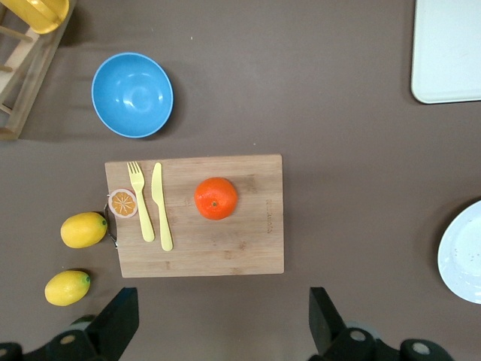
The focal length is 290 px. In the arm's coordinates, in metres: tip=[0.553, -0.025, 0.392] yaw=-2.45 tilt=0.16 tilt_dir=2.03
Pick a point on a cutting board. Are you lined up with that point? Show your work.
Cutting board: at (243, 244)
Going straight down, the gripper lands at: (244, 167)
Error right in the image ≈ -0.006 m
Error up in the image ≈ -0.151 m
Image right, in the arm's axes = (cos(yaw), sin(yaw)) = (cos(-2.45), sin(-2.45)) = (-0.770, -0.638)
Image up, in the arm's axes = (-sin(yaw), cos(yaw)) = (0.638, -0.770)
Move = error right × image right + error up × image up = -0.006 × (-0.770, -0.638) + (-0.151) × (0.638, -0.770) = (-0.092, 0.120) m
Goal = tip + move = (0.553, -0.025) + (-0.092, 0.120) = (0.461, 0.095) m
Length of the move = √((-0.092)² + 0.120²) = 0.151 m
Lined up (within 0.02 m)? 0.151 ≥ 0.02, so no
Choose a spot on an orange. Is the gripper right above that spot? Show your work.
Orange: at (216, 195)
Going straight down, the gripper lands at: (244, 167)
Error right in the image ≈ -0.047 m
Error up in the image ≈ -0.036 m
Image right, in the arm's axes = (cos(yaw), sin(yaw)) = (cos(-2.45), sin(-2.45)) = (-0.770, -0.638)
Image up, in the arm's axes = (-sin(yaw), cos(yaw)) = (0.638, -0.770)
Move = error right × image right + error up × image up = -0.047 × (-0.770, -0.638) + (-0.036) × (0.638, -0.770) = (0.013, 0.058) m
Goal = tip + move = (0.553, -0.025) + (0.013, 0.058) = (0.566, 0.033) m
Length of the move = √(0.013² + 0.058²) = 0.059 m
Lined up (within 0.02 m)? 0.059 ≥ 0.02, so no
